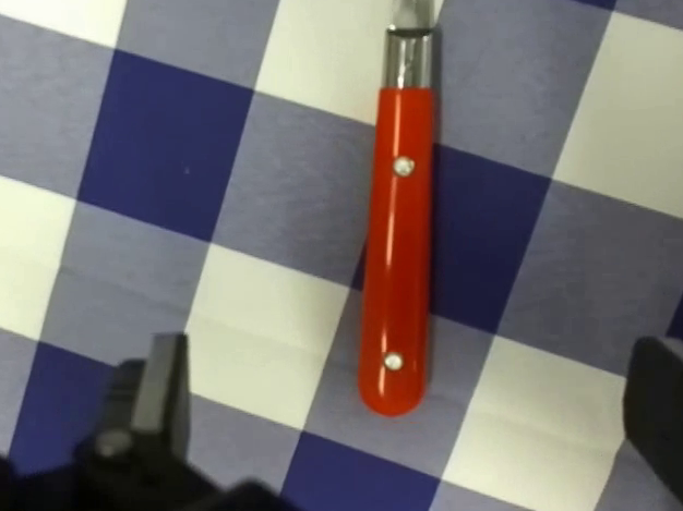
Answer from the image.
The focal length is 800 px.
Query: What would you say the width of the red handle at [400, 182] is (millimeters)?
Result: Approximately 16 mm
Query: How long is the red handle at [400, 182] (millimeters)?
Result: Approximately 84 mm
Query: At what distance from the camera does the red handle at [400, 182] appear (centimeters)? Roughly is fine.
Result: Approximately 20 cm
